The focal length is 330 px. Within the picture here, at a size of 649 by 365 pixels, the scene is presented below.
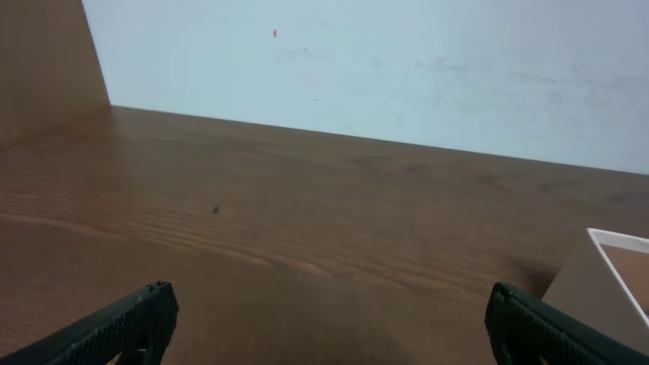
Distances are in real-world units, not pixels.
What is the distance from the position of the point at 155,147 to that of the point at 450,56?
1.604 feet

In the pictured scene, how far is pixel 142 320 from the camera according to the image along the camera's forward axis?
0.272 ft

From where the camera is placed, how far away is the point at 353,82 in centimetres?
55.7

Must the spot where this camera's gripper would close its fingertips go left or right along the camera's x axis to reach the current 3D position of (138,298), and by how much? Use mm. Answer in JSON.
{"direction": "left", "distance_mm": 47}

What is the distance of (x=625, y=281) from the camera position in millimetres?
255

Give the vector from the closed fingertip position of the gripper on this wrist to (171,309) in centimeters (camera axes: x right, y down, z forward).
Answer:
(-4.7, 0.5, 0.5)

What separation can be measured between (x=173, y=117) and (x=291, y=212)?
380mm

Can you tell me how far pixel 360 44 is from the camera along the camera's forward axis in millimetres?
524

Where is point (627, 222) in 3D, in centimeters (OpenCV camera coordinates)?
(40.2, 5.3, 43.6)

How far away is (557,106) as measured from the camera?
0.525 m

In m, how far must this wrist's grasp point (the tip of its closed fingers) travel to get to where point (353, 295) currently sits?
0.221

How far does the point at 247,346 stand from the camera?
10.05 inches

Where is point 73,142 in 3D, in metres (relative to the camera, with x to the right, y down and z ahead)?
(-0.403, -0.064, 0.519)

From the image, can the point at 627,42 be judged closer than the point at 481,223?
No

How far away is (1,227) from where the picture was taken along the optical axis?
345 millimetres

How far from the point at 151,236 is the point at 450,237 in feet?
1.096

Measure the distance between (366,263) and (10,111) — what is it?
57.1 cm

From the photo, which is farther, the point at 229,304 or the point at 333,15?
the point at 333,15

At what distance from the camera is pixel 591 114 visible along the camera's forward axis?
1.716ft

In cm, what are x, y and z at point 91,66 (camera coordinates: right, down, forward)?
(-43.5, -21.6, 60.3)

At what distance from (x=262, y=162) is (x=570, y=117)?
50.2cm

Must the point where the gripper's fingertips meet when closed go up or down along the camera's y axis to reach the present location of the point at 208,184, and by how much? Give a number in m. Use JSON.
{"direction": "up", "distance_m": 0.032}

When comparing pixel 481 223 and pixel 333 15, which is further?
pixel 333 15

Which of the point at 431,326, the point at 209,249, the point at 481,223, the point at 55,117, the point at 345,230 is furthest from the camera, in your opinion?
the point at 55,117

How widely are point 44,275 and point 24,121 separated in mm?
356

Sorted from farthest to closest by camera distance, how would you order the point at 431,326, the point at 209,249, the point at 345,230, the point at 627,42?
the point at 627,42
the point at 345,230
the point at 209,249
the point at 431,326

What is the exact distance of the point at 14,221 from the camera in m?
0.354
